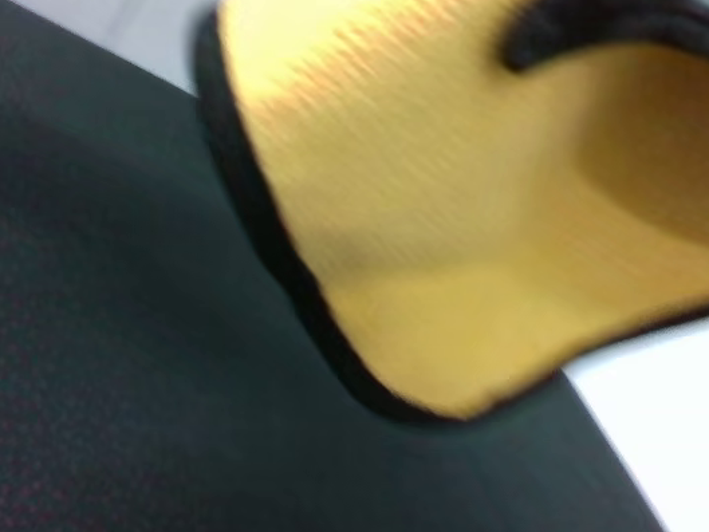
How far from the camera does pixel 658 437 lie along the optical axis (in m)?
0.55

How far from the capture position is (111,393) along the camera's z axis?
11.11 inches

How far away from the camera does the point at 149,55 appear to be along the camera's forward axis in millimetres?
596

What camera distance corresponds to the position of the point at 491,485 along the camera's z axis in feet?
1.36

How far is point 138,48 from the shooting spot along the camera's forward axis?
59.2 cm

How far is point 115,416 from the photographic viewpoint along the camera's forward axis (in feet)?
0.90

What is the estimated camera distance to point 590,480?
0.50 metres

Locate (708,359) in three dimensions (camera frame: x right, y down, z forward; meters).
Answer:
(0.238, 0.063, 0.539)

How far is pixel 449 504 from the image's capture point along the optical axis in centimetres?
37.3

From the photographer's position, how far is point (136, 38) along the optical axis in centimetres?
58.6
